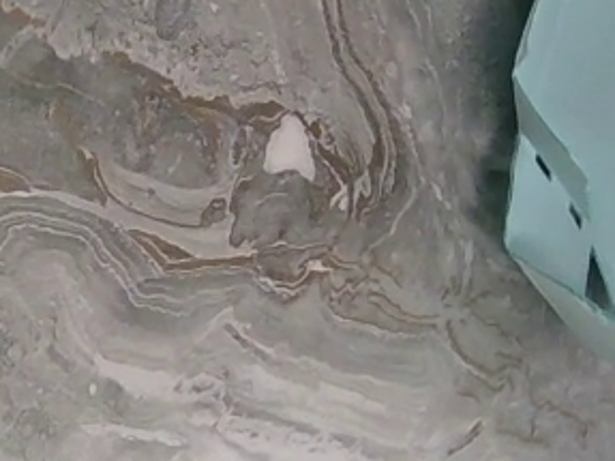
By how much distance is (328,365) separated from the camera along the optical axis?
266 mm

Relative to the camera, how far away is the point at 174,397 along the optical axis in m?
0.22

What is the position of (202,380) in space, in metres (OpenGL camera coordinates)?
(-0.029, -0.041, -0.226)

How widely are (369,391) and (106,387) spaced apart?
0.11 meters

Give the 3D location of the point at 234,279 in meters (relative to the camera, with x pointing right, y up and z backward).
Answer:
(-0.020, -0.014, -0.232)

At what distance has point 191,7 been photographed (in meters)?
0.21

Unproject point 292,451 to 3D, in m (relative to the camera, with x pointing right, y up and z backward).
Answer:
(-0.005, -0.067, -0.256)

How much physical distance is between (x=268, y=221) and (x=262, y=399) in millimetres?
52

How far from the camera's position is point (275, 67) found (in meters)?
0.24

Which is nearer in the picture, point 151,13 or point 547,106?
point 151,13

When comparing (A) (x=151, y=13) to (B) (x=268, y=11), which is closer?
(A) (x=151, y=13)

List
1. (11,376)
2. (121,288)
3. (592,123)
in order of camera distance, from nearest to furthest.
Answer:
1. (11,376)
2. (121,288)
3. (592,123)

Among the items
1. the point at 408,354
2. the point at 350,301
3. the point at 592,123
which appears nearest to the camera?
the point at 350,301

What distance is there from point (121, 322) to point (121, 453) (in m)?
0.03

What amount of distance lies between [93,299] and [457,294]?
16.1 centimetres

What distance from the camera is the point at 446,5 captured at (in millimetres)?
298

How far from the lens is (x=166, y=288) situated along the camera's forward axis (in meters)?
0.21

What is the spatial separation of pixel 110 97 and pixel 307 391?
0.11m

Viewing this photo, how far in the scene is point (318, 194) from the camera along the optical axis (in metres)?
0.26

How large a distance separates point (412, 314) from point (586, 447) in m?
0.16

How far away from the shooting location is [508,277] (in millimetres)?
346

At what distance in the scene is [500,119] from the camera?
1.085ft

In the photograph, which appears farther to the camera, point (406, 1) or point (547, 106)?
point (547, 106)
